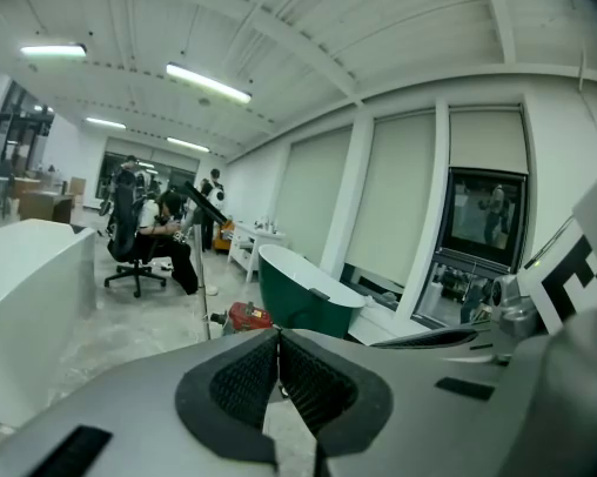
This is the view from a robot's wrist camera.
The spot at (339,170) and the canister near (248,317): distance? Approx. 220 centimetres.
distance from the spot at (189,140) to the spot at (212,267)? Approx. 393 centimetres.
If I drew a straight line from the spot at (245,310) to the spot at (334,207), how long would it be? Approx. 184 centimetres.
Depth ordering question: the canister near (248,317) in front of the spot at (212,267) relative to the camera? Yes.
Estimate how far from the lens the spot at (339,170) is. Approx. 240 centimetres.
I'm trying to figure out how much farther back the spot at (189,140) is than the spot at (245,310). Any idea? Approx. 314 centimetres.
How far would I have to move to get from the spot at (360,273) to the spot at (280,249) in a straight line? Approx. 117 centimetres.
